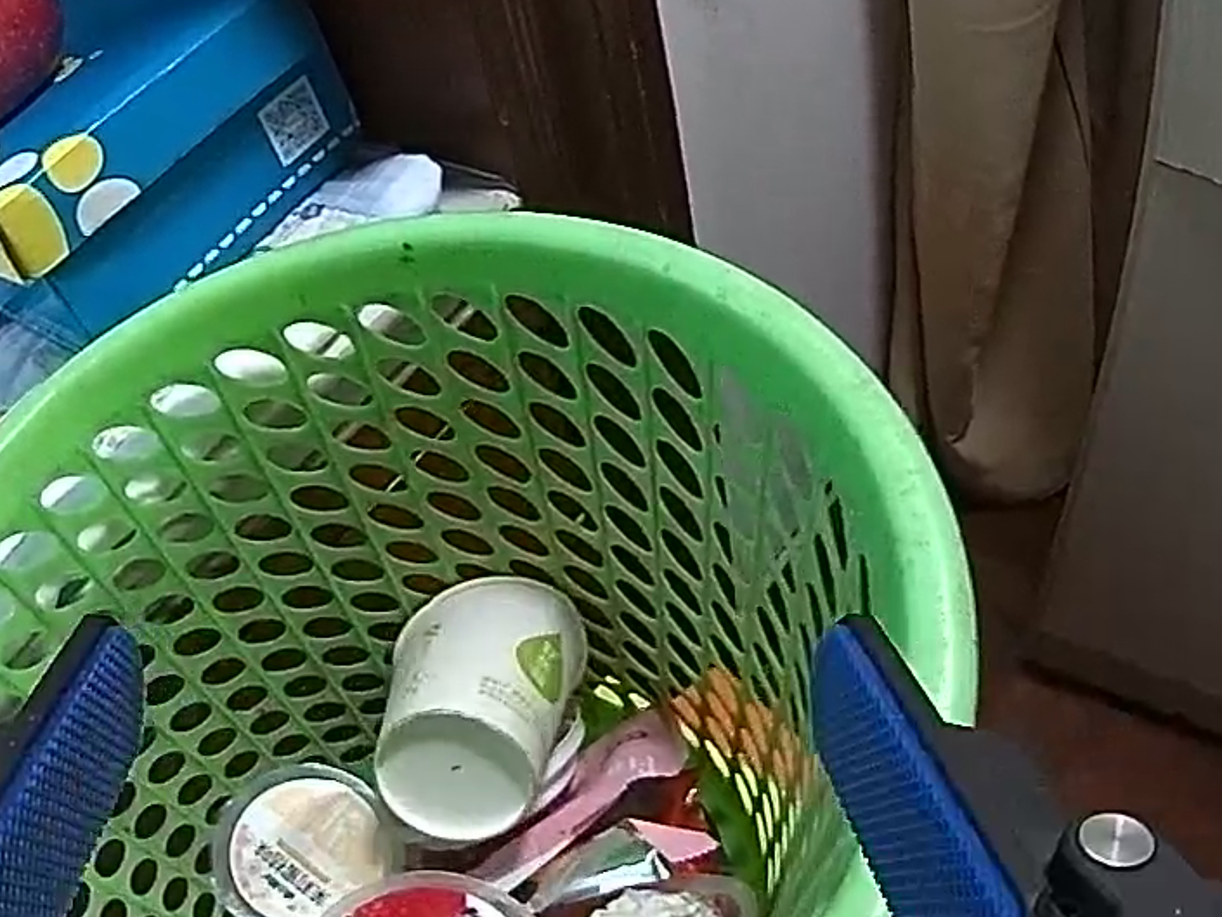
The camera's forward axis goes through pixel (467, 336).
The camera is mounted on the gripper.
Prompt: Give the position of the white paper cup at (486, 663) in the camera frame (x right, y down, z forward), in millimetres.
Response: (6, 106, 356)

